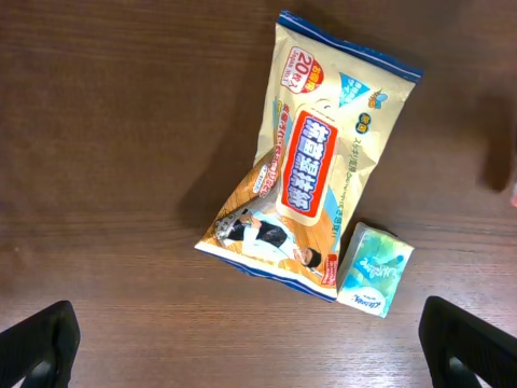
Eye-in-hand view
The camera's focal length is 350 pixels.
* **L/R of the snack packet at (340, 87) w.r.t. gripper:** Right
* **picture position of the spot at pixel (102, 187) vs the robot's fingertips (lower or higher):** Higher
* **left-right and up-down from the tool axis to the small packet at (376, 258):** Right 11.3 centimetres, down 11.9 centimetres
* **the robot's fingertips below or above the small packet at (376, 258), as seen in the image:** Below
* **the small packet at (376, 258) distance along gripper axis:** 18.8 centimetres
